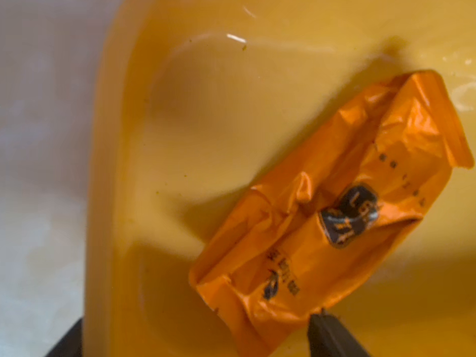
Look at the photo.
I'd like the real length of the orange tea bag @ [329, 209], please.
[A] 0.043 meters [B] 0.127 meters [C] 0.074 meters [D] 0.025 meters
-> [B]
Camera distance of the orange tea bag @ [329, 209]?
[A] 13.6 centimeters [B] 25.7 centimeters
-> [A]
